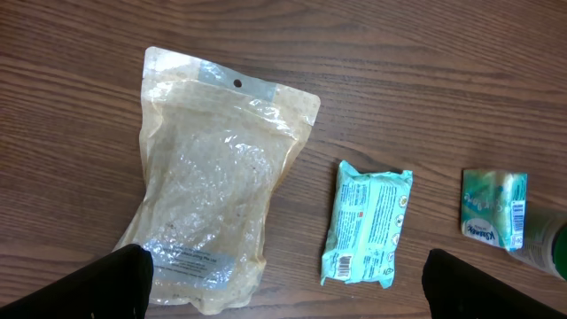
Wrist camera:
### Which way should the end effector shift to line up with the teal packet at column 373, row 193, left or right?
right

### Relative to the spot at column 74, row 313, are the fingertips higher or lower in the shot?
higher

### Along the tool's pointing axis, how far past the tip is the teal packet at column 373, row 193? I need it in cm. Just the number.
16.5

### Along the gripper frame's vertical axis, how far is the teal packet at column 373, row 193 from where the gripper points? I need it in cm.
down: 7.9

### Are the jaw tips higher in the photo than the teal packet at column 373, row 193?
no

